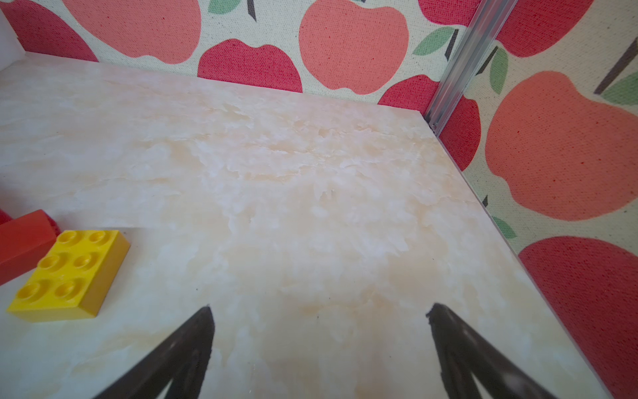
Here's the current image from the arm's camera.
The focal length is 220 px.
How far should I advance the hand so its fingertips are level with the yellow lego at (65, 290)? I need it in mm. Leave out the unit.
29
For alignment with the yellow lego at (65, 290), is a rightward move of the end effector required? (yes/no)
No
